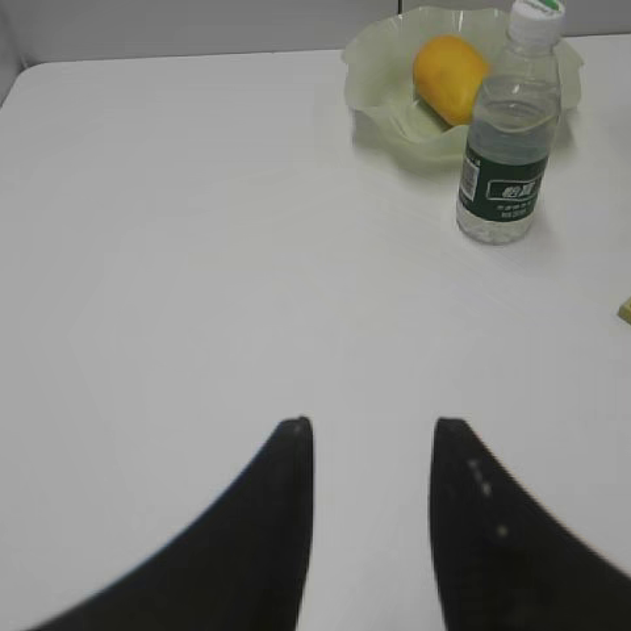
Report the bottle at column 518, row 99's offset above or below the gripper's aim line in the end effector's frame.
Up 4.3 cm.
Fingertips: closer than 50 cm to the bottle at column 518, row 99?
Yes.
